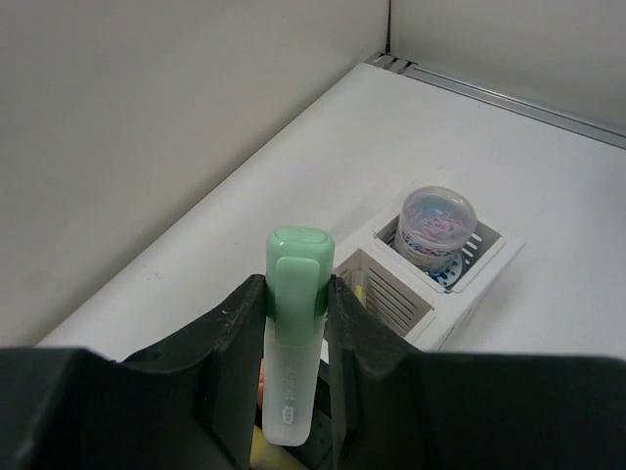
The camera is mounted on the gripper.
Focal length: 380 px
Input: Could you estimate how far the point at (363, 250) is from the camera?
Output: about 30.8 centimetres
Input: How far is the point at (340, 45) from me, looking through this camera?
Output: about 64.0 centimetres
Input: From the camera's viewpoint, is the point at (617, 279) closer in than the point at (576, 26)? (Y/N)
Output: Y
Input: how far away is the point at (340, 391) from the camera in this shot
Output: about 7.4 centimetres
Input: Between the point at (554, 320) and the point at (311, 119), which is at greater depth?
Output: the point at (311, 119)
